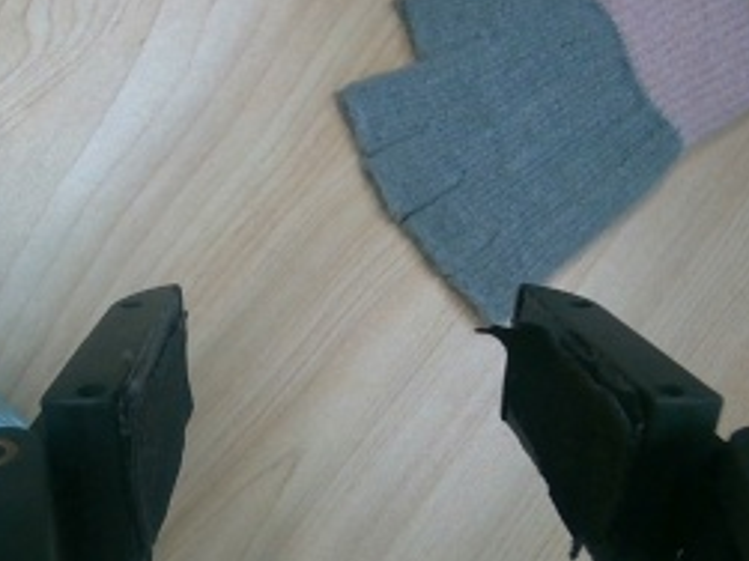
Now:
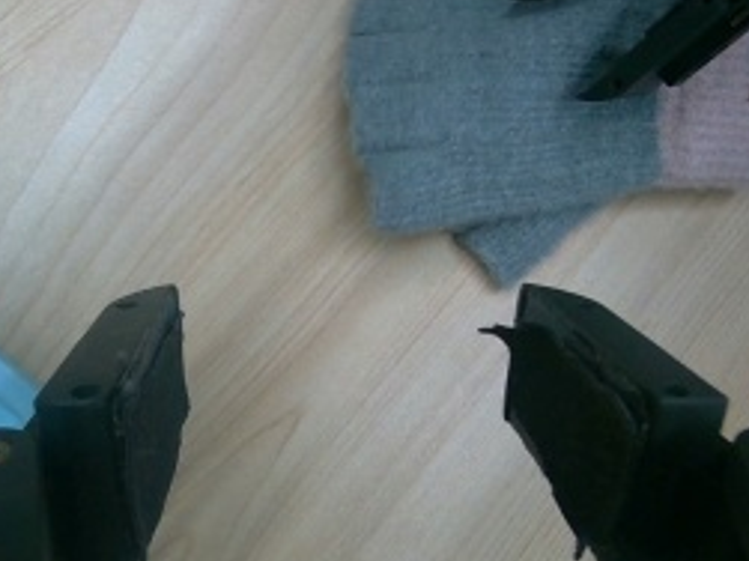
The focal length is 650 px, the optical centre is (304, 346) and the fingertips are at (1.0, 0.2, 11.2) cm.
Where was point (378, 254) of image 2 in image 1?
[370, 298]
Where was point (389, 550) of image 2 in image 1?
out of view
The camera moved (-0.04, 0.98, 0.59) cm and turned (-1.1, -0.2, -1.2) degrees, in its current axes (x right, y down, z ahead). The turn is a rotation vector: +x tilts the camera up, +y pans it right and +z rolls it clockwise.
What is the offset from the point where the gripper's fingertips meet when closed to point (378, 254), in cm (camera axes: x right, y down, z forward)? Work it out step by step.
In image 1: (370, 298)
Lens distortion: small
With the camera's turn undone = (370, 298) rotated by (1.1, 0.2, 1.2) degrees = (374, 287)
Shift in y = 287 − 254 = 33 px
Pixels from centre = 287 − 346 = -59 px
Depth = (focal length × move down − pixels from centre × move ahead) ÷ shift = (650 × 0.98 − (-59) × 0.59) ÷ 33 = (637 − (-34.81)) ÷ 33 = 671.81 ÷ 33 = 20.4 cm
Right of the camera = (x − centre x) × depth ÷ focal length = (378 − 304) × 20.4 ÷ 650 = 2.3 cm
Down from the camera = (y − centre y) × depth ÷ focal length = (254 − 346) × 20.4 ÷ 650 = -2.9 cm
Offset = (right, down, depth) − fingertips = (2.3, -2.9, 20.4) − (1.0, 0.2, 11.2) = (1.3, -3.1, 9.2) cm
Between the fingers? no
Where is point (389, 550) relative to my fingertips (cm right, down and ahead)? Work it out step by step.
In image 1: out of view, so can't triangulate
Estimated depth ≈ 20.0 cm
Right of the camera = (x − centre x) × depth ÷ focal length = (389 − 304) × 20.0 ÷ 650 = 2.6 cm
Down from the camera = (y − centre y) × depth ÷ focal length = (550 − 346) × 20.0 ÷ 650 = 6.3 cm
Offset = (right, down, depth) − fingertips = (2.6, 6.3, 20.0) − (1.0, 0.2, 11.2) = (1.6, 6.1, 8.8) cm
Between the fingers? no
